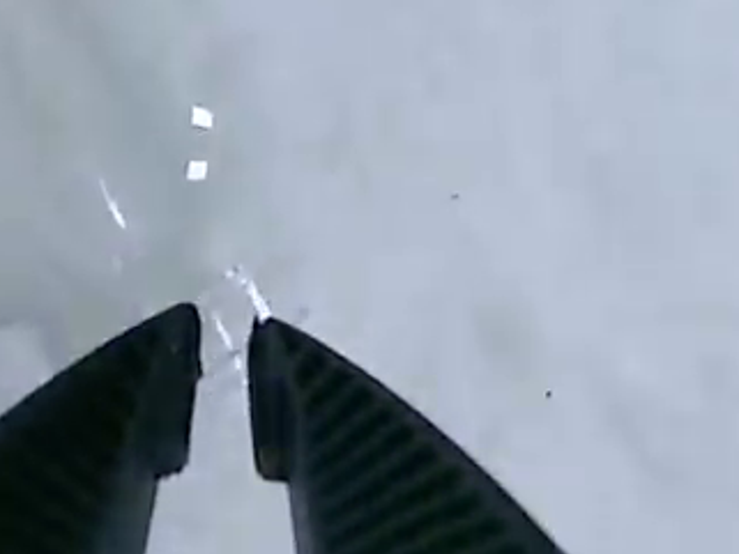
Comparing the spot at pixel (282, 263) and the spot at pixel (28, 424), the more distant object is the spot at pixel (282, 263).
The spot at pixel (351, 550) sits 99 mm from the camera.
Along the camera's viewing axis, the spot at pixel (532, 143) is 199 mm out.
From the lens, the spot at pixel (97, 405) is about 117 mm away.
